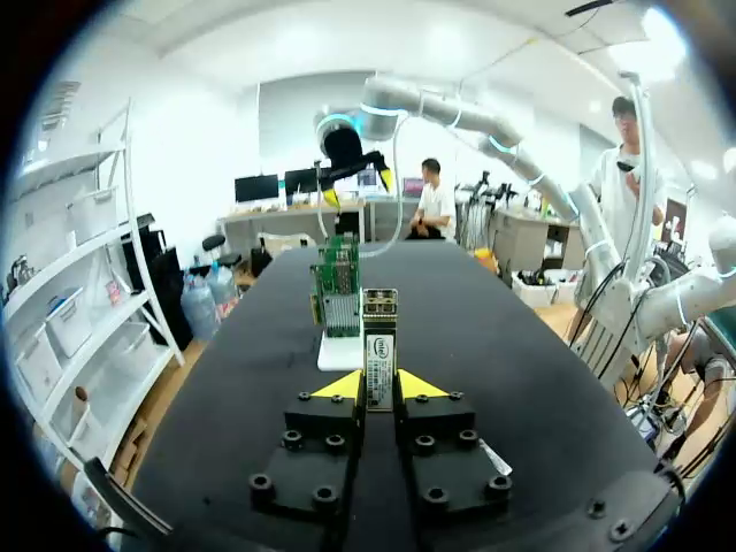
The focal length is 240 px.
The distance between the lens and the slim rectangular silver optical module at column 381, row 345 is 4.4 inches.
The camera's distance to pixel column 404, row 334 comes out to 16.6 inches.
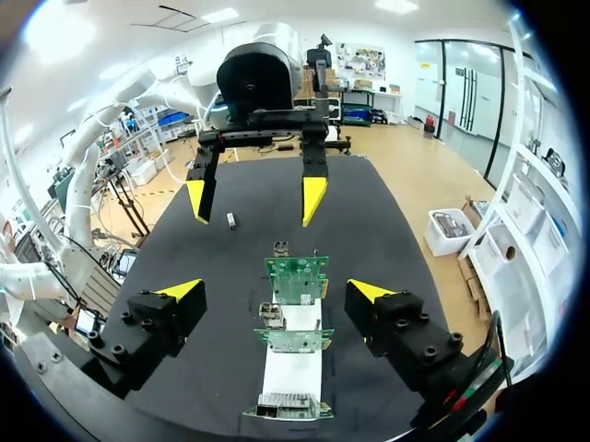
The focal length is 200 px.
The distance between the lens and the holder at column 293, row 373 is 7.8 inches.
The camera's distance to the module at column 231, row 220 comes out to 18.2 inches.
